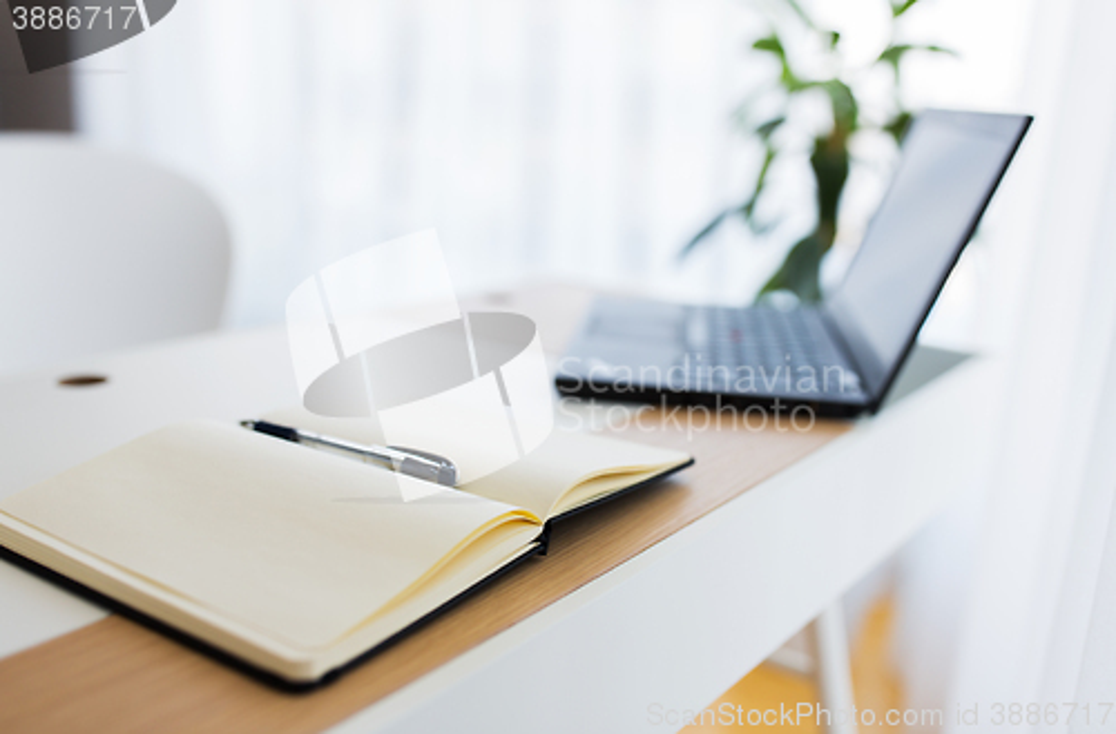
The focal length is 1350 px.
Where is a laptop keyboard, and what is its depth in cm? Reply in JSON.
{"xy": [764, 353], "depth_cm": 97.9}
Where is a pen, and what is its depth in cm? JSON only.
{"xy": [369, 454], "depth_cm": 75.3}
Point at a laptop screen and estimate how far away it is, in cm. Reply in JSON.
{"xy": [920, 233], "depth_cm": 95.0}
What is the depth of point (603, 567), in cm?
69.2
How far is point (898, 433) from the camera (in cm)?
91.7
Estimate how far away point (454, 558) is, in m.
0.649
